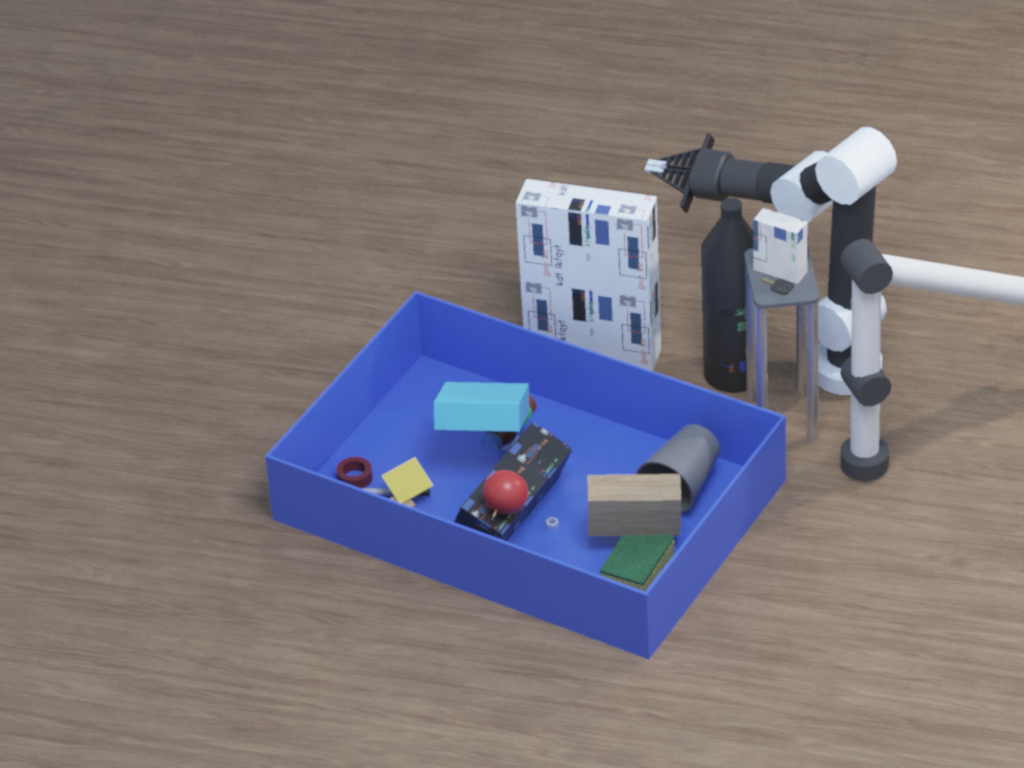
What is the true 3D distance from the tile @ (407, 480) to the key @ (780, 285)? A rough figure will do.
about 0.6 meters

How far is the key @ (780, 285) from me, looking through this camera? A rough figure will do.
about 5.4 meters

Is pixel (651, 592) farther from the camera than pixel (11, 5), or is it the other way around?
pixel (11, 5)

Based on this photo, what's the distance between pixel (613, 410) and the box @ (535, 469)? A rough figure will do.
about 0.2 meters

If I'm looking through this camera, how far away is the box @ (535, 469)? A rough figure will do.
about 5.4 meters

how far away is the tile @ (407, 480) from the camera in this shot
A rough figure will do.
about 5.5 meters

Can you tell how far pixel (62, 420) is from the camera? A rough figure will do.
about 5.6 meters

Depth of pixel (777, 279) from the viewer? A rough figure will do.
about 5.4 meters

